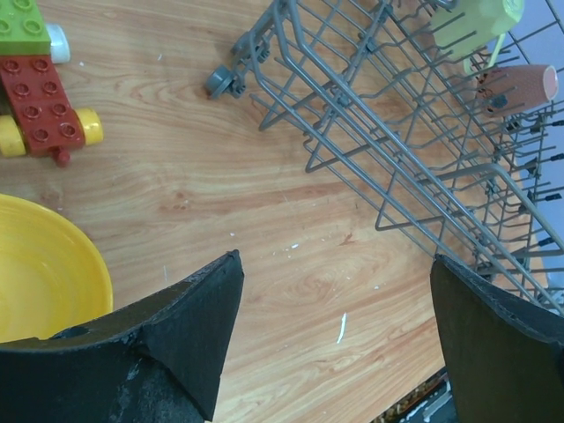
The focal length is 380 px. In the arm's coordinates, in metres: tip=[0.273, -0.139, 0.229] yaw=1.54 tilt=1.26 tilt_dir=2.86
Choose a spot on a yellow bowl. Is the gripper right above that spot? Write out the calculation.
Yellow bowl: at (35, 286)
Spot straight below the gripper: (173, 294)
Error right in the image ≈ -0.092 m
Error up in the image ≈ -0.006 m (measured parallel to the ground, though from here the point appears above the landing spot)
Image right, in the arm's axes = (cos(yaw), sin(yaw)) = (cos(1.54), sin(1.54)) = (0.031, 1.000)
Image up, in the arm's axes = (-sin(yaw), cos(yaw)) = (-1.000, 0.031)
Move = error right · image right + error up · image up = -0.092 · (0.031, 1.000) + (-0.006) · (-1.000, 0.031) = (0.003, -0.092) m
Goal = tip + move = (0.273, -0.139) + (0.003, -0.092) = (0.276, -0.231) m
Length of the move = √(0.003² + (-0.092)²) = 0.092 m
Lined up (within 0.02 m)? 0.092 ≥ 0.02, so no
